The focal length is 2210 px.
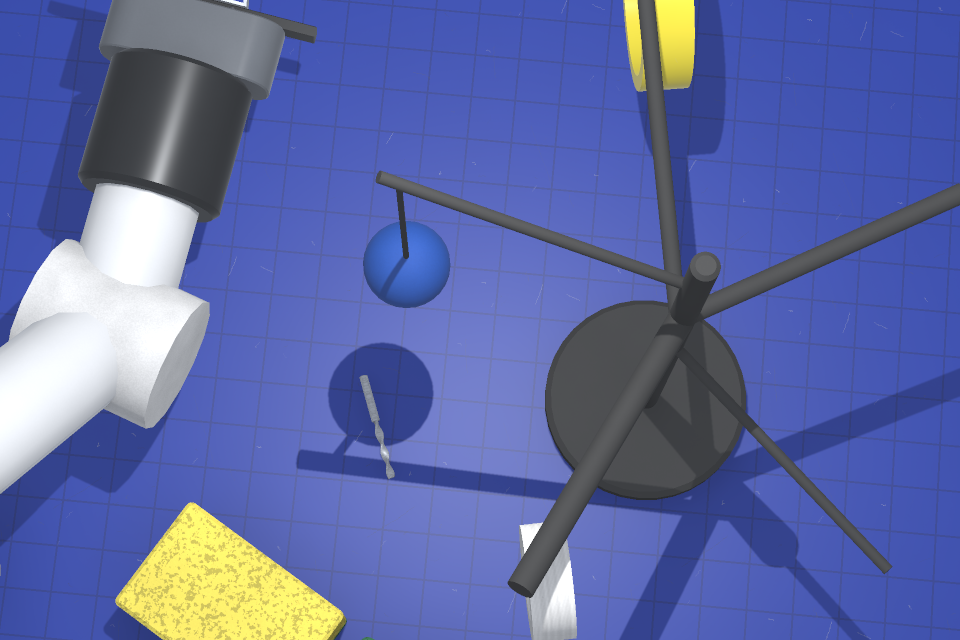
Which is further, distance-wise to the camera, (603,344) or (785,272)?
(603,344)

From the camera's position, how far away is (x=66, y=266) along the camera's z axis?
1.08 meters

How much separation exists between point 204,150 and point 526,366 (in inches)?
8.65

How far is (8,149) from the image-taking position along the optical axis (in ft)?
4.00

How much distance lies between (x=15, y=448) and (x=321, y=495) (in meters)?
0.21

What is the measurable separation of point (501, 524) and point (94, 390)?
9.52 inches

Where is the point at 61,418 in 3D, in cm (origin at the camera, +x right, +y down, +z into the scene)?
(-19.6, 4.6, 103.7)

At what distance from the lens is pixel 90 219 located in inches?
43.23

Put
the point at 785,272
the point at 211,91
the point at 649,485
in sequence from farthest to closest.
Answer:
the point at 649,485 → the point at 211,91 → the point at 785,272

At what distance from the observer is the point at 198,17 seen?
111.1 centimetres

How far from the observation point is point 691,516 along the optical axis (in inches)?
46.39

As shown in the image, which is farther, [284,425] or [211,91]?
[284,425]

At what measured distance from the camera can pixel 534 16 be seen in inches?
48.72

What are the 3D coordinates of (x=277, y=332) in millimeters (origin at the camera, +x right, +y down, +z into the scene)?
(-110, 7, 1198)

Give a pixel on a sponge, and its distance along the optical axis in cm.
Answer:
(222, 589), 113.0 cm

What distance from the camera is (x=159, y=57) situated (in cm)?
109.1

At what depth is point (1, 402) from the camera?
1012 millimetres

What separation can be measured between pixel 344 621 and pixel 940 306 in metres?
0.36
